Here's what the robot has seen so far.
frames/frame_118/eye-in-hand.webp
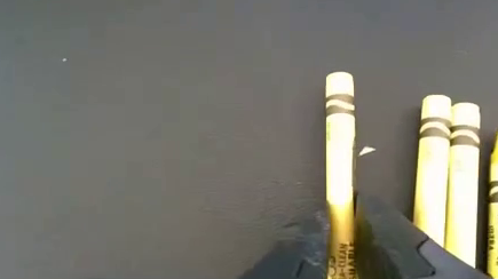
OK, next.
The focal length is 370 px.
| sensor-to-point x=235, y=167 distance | 100 millimetres |
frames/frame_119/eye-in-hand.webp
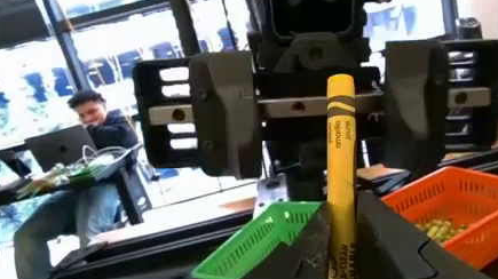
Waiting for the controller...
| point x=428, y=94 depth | 151 millimetres |
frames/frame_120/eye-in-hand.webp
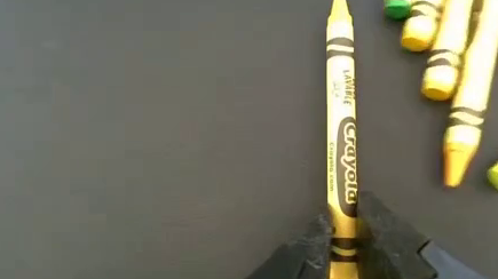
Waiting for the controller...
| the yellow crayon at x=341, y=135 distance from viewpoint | 104 millimetres |
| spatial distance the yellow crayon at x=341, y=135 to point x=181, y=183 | 51 millimetres |
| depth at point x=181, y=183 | 116 millimetres |
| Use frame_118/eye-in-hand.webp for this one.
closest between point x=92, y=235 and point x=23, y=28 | point x=92, y=235 |
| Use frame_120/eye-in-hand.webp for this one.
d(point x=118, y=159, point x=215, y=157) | 31 millimetres |
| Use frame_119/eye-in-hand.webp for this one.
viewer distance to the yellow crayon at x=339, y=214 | 100 millimetres |
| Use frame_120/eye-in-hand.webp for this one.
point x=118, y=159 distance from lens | 121 millimetres |
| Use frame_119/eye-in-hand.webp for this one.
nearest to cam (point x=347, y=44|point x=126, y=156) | point x=347, y=44 |
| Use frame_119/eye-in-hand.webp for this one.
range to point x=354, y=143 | 103 millimetres |
